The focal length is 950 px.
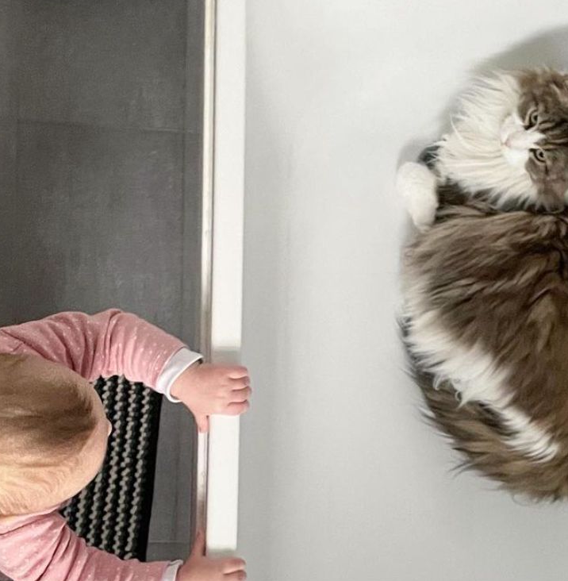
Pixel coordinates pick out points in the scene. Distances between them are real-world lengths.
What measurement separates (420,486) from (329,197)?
1.46 ft

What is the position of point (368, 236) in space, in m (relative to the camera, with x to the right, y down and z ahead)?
(0.13, -0.08, 1.43)

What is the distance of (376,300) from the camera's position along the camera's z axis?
1421mm

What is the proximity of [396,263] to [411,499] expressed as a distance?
1.13 feet

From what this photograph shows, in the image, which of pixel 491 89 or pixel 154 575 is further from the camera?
pixel 491 89

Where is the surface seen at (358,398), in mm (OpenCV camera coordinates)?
(109, 157, 1395)

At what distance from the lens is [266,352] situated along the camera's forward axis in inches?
52.2

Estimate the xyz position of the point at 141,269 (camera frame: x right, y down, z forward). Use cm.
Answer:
(-23, -3, 152)

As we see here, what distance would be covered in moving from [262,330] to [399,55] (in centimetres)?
48

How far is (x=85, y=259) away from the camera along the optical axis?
1.52 metres

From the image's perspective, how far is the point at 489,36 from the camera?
1.41m

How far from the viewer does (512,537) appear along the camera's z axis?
139 centimetres

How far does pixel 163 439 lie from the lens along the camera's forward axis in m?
1.51

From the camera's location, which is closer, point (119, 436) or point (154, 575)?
point (154, 575)

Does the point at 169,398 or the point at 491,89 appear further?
the point at 491,89

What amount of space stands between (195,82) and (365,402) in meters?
0.53

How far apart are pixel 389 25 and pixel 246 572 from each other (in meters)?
0.79

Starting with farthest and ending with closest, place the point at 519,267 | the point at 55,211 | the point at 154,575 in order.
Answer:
the point at 55,211 > the point at 519,267 > the point at 154,575

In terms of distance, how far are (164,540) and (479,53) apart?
0.88 m

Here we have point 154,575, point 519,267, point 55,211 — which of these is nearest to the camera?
point 154,575

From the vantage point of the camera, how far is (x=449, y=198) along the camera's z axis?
1.39 m

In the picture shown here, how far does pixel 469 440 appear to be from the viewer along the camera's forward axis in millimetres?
1292

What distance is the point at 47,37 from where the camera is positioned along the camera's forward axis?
1.57 meters
